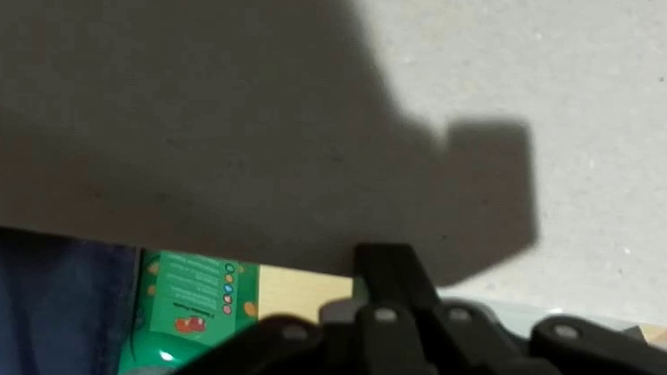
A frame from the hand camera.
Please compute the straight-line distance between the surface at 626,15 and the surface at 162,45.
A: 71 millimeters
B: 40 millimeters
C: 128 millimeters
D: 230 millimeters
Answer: C
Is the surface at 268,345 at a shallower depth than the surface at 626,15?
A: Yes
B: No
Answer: A
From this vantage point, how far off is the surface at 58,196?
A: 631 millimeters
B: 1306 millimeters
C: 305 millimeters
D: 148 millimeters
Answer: D
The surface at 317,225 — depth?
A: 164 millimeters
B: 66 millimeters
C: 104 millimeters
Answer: A
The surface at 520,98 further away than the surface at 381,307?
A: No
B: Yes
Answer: B
